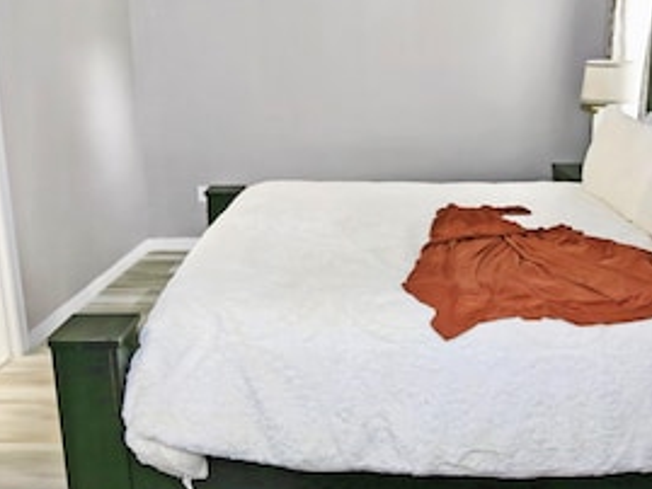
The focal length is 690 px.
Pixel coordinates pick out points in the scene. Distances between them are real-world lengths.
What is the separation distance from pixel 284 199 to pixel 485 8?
94.6 inches

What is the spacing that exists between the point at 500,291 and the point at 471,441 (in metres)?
0.44

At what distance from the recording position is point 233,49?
500 centimetres

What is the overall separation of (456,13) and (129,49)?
7.67ft

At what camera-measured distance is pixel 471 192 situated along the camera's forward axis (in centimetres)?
357

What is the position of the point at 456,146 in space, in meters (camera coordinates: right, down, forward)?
(0.98, -0.73, 5.02)

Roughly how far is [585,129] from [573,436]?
3.56 meters

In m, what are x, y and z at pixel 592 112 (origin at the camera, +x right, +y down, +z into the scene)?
(1.89, -0.93, 4.71)

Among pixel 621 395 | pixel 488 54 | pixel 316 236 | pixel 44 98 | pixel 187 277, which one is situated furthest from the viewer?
pixel 488 54

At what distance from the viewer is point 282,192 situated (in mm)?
3477

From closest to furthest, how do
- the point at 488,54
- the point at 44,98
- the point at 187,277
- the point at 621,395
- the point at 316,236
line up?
the point at 621,395
the point at 187,277
the point at 316,236
the point at 44,98
the point at 488,54

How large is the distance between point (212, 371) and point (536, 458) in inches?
35.4

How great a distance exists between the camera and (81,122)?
4269 millimetres

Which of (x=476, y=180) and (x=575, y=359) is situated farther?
(x=476, y=180)

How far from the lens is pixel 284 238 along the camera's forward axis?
2.71 meters

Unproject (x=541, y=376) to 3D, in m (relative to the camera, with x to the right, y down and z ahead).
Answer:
(0.57, 0.35, 1.80)

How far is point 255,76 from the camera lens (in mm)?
5034

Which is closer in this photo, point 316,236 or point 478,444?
point 478,444

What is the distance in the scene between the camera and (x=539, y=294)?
1.99 metres

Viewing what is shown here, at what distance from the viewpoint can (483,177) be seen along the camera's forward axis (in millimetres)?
5082

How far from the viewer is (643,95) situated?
148 inches

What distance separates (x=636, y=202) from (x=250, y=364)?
1.86 metres

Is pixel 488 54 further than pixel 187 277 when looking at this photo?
Yes
